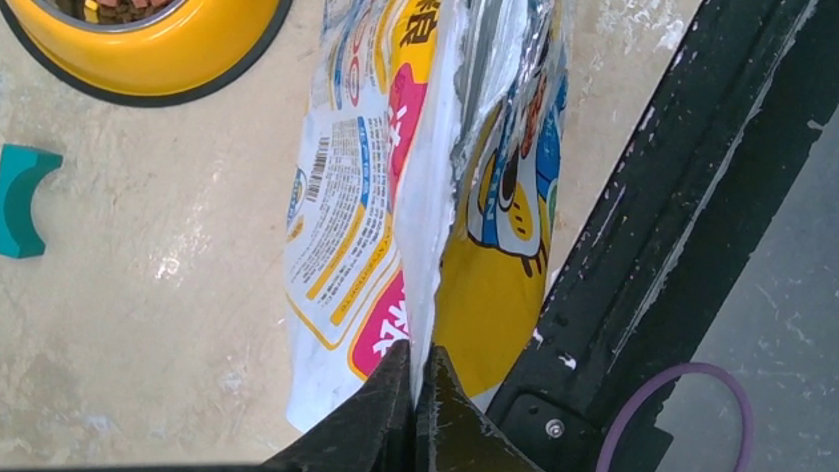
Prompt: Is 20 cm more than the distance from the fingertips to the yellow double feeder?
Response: no

